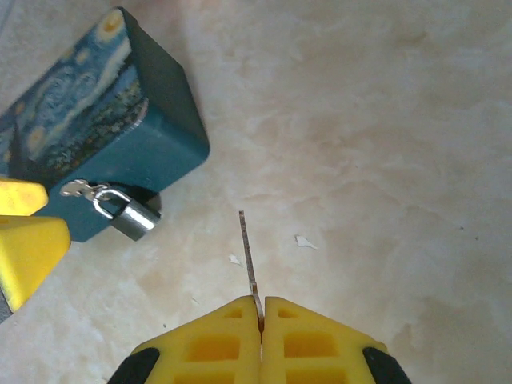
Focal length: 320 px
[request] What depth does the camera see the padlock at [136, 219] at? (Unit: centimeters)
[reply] About 25.1 cm.
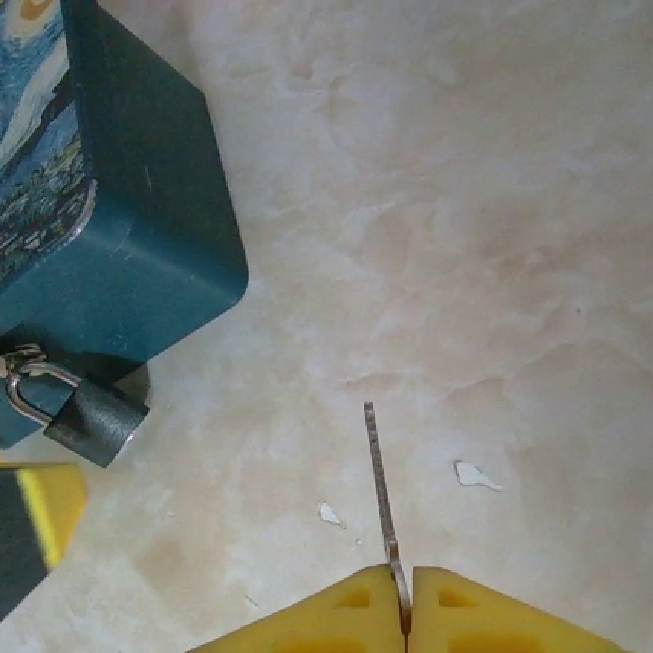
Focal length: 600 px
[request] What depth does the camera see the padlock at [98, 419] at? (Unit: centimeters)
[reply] About 22.5 cm.
